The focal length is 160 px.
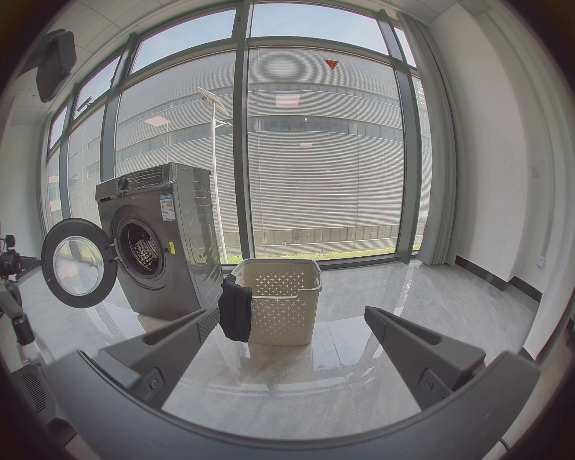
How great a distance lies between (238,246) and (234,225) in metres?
0.175

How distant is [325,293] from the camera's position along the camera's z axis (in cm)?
102.5

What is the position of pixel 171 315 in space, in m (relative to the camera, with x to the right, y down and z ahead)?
(-0.663, 0.491, 0.686)

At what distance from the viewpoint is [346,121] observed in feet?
3.554

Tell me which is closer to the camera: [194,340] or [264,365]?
[194,340]

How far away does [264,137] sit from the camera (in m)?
1.084

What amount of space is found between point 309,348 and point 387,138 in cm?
166.7

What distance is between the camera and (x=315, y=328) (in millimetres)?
731

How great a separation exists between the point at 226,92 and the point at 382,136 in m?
1.391

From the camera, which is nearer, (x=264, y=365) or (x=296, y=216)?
(x=264, y=365)

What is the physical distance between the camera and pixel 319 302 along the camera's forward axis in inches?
36.99

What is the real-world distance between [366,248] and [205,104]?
195.0 centimetres

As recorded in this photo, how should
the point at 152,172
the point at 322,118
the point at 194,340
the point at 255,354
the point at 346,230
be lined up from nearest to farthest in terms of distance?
the point at 194,340 < the point at 152,172 < the point at 255,354 < the point at 322,118 < the point at 346,230

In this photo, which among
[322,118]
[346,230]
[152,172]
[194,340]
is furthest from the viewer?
[346,230]

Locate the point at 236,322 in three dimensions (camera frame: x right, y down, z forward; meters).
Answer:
(-0.199, 0.357, 0.523)

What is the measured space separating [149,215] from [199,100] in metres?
1.159

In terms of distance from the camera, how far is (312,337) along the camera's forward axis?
2.207 ft

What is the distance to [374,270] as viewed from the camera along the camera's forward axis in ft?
4.170

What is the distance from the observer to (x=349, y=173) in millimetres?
1194

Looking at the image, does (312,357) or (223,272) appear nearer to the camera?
(312,357)

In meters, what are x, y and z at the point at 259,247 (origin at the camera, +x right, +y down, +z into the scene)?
(-0.240, 0.151, 1.297)

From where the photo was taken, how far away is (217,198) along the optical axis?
3.765 feet

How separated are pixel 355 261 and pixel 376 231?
1.147 ft
